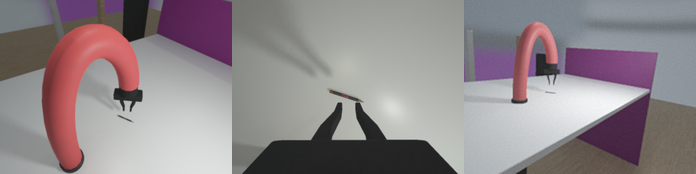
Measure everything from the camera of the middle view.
Q: In this picture, how far from the camera is the pen seen at (345, 96)? Use a full sentence.
A: The z-distance from the camera to the pen seen at (345, 96) is 20.7 centimeters.
Q: Depth of the spot at pixel (368, 78) from the viewer? Use a full sentence.
A: Seen from the camera, the spot at pixel (368, 78) lies at a depth of 20.3 centimeters.
Q: Measure how far the pen seen at (345, 96) and the spot at pixel (349, 58) are from each other. Use a full sentence.
A: The 3D distance between the pen seen at (345, 96) and the spot at pixel (349, 58) comes to 8.5 centimeters.
Q: ok so the spot at pixel (368, 7) and the spot at pixel (430, 90), which one is further away from the camera in this shot
Use a full sentence.
A: When the spot at pixel (368, 7) and the spot at pixel (430, 90) are compared by camera distance, the farther is the spot at pixel (430, 90).
Q: Looking at this photo, would you say the spot at pixel (273, 80) is nearer to the camera than the spot at pixel (265, 33)?
A: No
Q: How much distance separates the camera from the spot at pixel (349, 58)? Use a full sentence.
A: Seen from the camera, the spot at pixel (349, 58) lies at a depth of 18.9 centimeters.
